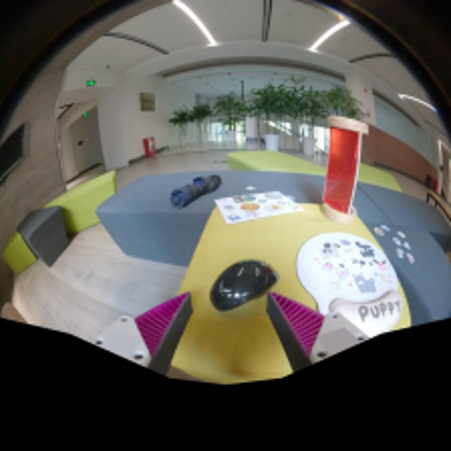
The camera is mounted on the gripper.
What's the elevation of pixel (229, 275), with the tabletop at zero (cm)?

3

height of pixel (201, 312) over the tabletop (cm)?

0

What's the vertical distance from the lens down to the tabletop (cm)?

21

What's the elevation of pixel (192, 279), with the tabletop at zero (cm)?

0

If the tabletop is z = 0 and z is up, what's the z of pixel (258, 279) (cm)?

3

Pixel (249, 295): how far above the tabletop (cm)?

2

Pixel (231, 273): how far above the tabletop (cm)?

3

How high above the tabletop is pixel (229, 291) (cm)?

3

